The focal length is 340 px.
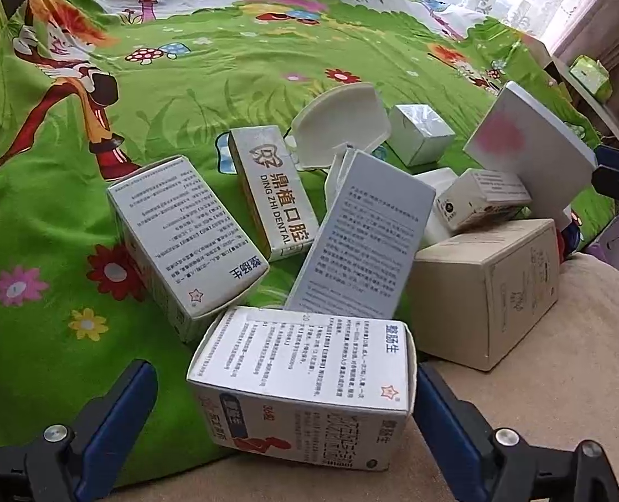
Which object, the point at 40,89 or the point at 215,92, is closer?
the point at 40,89

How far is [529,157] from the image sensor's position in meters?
0.198

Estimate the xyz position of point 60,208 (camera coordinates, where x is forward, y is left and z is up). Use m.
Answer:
(0.131, 0.118, 0.022)

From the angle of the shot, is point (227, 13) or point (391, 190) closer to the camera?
point (391, 190)

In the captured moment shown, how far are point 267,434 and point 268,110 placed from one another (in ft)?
0.750

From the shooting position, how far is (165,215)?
0.126 metres

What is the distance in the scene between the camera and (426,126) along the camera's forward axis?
24.2 cm

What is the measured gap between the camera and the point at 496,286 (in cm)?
13.0

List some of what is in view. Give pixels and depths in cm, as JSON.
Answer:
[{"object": "beige cardboard box", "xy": [485, 291], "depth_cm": 12.8}, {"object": "green cartoon cloth", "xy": [231, 53], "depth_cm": 29.3}, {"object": "white printed carton", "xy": [305, 387], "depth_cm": 9.2}]

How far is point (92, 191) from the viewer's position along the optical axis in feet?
0.527

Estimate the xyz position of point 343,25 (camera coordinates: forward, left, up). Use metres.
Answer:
(0.431, -0.058, 0.339)

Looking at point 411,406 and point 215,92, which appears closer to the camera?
point 411,406

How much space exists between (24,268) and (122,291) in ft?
0.159

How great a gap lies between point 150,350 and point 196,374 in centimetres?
5.1

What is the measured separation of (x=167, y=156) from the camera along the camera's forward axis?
19.9 cm

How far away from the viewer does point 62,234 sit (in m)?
0.124

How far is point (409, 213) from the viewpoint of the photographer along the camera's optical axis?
0.144 metres

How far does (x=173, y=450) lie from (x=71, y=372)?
2.06 inches
